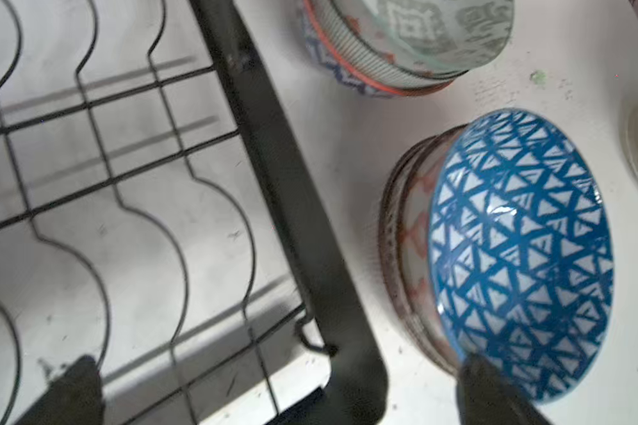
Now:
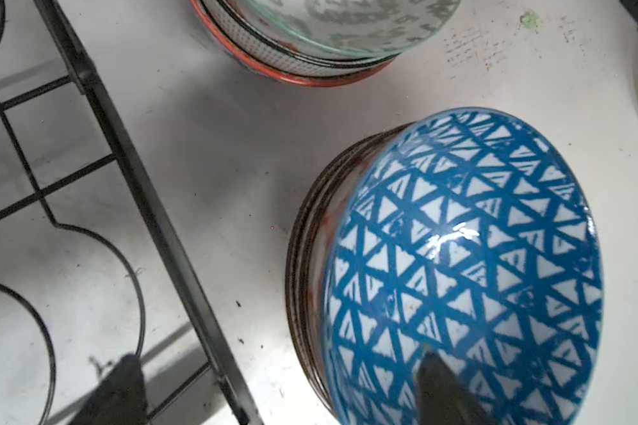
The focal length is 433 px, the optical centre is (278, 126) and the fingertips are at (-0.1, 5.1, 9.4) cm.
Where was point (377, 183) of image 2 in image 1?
[440, 171]
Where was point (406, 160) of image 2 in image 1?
[464, 155]
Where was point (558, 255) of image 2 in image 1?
[578, 236]
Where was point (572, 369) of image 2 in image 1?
[592, 322]
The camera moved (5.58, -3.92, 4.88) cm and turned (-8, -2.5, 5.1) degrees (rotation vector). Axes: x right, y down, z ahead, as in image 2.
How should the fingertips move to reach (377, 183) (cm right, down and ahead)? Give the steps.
Same point in image 1: (440, 171)
Lens distortion: small
Without the rotation = (440, 171) rotated by (8, 2.5, -5.1) degrees = (462, 95)
Shift in y = 95 - 183 = -88 px
Pixels from centre = 95 - 126 = -31 px
Depth = (focal length * move down - pixels from centre * move ahead) / shift = (433 * (-3.92) - (-31) * 4.88) / (-88) = (-1697.36 - (-151.28)) / (-88) = -1546.08 / (-88) = 17.6 cm
Right of the camera = (x - centre x) * depth / focal length = (377 - 278) * 17.6 / 433 = 4.0 cm
Down from the camera = (y - centre y) * depth / focal length = (183 - 126) * 17.6 / 433 = 2.3 cm
From the fingertips = (right, down, depth) - fingertips = (4.0, 2.3, 17.6) - (-0.1, 5.1, 9.4) = (4.1, -2.8, 8.2) cm
Between the fingers? no
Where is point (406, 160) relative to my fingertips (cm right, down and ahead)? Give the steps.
Same point in image 1: (464, 155)
Lens distortion: small
Without the rotation = (464, 155) rotated by (8, 2.5, -5.1) degrees = (487, 77)
Shift in y = 77 - 160 = -83 px
Pixels from centre = 77 - 126 = -49 px
Depth = (focal length * move down - pixels from centre * move ahead) / shift = (433 * (-3.92) - (-49) * 4.88) / (-83) = (-1697.36 - (-239.12)) / (-83) = -1458.24 / (-83) = 17.6 cm
Right of the camera = (x - centre x) * depth / focal length = (406 - 278) * 17.6 / 433 = 5.2 cm
Down from the camera = (y - centre y) * depth / focal length = (160 - 126) * 17.6 / 433 = 1.4 cm
From the fingertips = (right, down, depth) - fingertips = (5.2, 1.4, 17.6) - (-0.1, 5.1, 9.4) = (5.3, -3.7, 8.2) cm
Between the fingers? no
